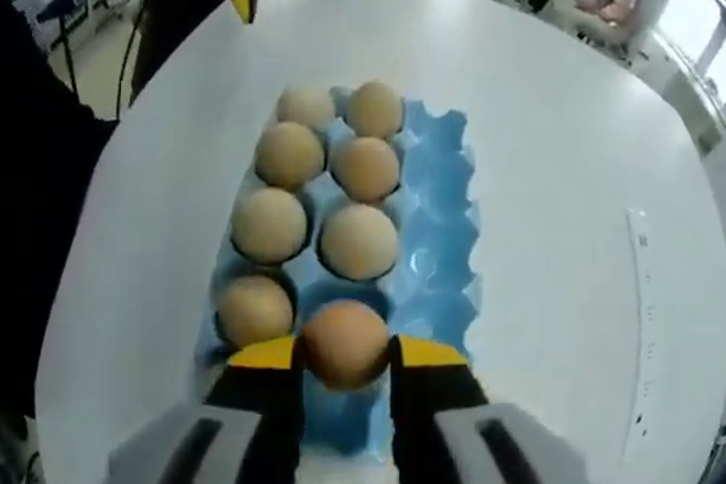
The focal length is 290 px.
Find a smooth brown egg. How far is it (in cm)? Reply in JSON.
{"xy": [289, 160], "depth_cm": 15.8}
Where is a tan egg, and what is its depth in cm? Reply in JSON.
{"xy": [270, 219], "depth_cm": 14.0}
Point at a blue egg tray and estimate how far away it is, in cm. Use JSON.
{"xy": [429, 299], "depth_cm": 15.1}
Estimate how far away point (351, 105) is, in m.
0.198
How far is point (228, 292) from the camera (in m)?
0.129
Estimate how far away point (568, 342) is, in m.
0.156
